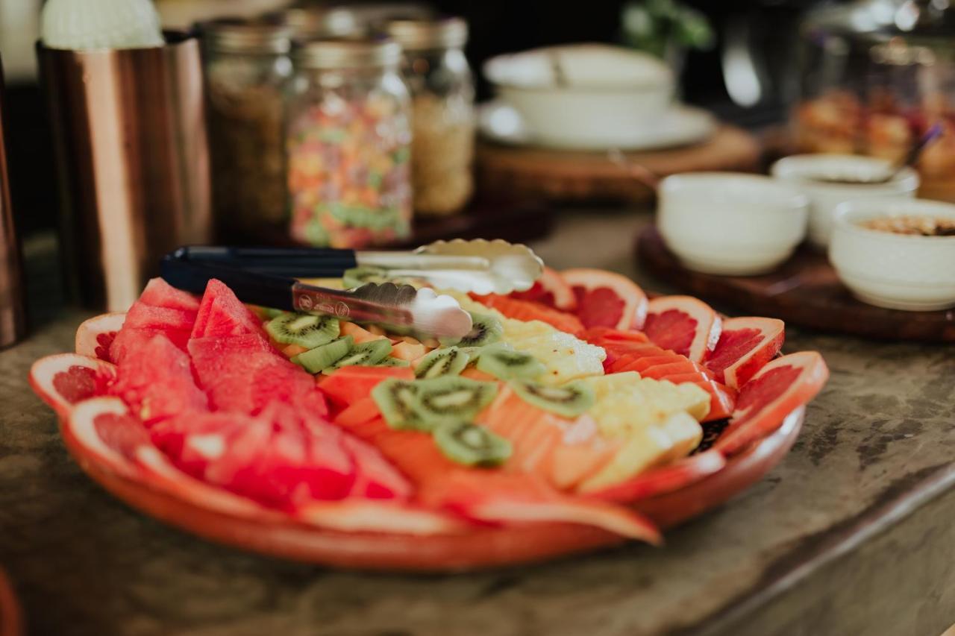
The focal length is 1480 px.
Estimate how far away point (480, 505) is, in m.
0.723
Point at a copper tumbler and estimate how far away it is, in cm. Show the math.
Location: (127, 162)
Edges: (121, 309), (133, 48)
Span in the image = √((133 − 121)² + (309 − 48)²) = 261 px
True span ≈ 18.0 cm
Depth = focal length × true span ÷ span in the image = 1480 × 18.0 ÷ 261 = 102.1 cm
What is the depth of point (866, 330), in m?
1.032
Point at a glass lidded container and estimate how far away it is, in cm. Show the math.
Location: (248, 124)
Edges: (244, 21), (249, 238)
Span in the image = √((249 − 244)² + (238 − 21)²) = 217 px
True span ≈ 17.3 cm
Depth = focal length × true span ÷ span in the image = 1480 × 17.3 ÷ 217 = 118.0 cm
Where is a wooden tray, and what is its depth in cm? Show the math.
Location: (600, 172)
Edges: (478, 180), (759, 155)
Span in the image = √((759 − 478)² + (180 − 155)²) = 282 px
True span ≈ 26.1 cm
Depth = focal length × true span ÷ span in the image = 1480 × 26.1 ÷ 282 = 137.0 cm
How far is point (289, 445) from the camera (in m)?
0.748
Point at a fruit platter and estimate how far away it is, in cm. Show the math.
Location: (432, 422)
Edges: (65, 422), (798, 417)
Span in the image = √((798 − 65)² + (422 − 417)²) = 733 px
True span ≈ 39.4 cm
Depth = focal length × true span ÷ span in the image = 1480 × 39.4 ÷ 733 = 79.6 cm
